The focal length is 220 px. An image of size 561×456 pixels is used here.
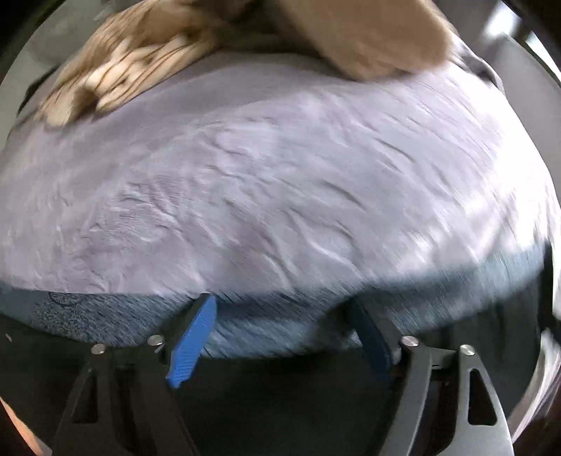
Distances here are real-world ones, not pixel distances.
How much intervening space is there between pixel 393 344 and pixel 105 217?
0.163 m

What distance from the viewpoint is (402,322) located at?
0.308ft

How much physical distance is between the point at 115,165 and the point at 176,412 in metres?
0.150

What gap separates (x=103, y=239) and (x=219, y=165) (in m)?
0.084

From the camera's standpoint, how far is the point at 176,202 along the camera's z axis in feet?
0.347

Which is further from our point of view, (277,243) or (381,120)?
(381,120)

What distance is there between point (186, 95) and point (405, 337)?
210 millimetres

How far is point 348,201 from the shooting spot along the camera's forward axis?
0.109m

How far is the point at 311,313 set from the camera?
0.093m

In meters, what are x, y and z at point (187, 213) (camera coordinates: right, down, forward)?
(-0.049, -0.014, 0.104)

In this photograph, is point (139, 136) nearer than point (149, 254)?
No

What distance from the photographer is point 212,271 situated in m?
0.097

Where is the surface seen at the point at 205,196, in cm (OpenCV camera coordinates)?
(-3.9, -2.3, 10.7)

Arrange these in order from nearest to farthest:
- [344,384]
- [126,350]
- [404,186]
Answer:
1. [126,350]
2. [344,384]
3. [404,186]

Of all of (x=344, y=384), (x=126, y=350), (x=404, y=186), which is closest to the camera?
(x=126, y=350)

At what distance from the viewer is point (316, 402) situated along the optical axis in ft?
0.271

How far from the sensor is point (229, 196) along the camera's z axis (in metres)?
0.108

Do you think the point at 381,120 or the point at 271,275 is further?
the point at 381,120

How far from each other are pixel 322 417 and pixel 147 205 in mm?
146

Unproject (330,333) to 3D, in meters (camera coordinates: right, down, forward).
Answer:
(0.023, 0.044, 0.093)

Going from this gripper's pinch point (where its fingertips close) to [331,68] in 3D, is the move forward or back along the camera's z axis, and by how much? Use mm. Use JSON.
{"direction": "forward", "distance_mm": 26}

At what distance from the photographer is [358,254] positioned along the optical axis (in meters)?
0.102

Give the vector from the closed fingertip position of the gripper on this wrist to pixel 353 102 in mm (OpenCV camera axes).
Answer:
(56, -142, 7)

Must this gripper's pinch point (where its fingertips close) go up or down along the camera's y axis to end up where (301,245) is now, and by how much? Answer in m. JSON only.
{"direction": "up", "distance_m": 0.032}

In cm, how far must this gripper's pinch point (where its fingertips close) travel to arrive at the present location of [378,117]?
14.8

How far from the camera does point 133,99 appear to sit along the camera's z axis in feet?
0.448

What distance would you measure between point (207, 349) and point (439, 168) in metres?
0.184
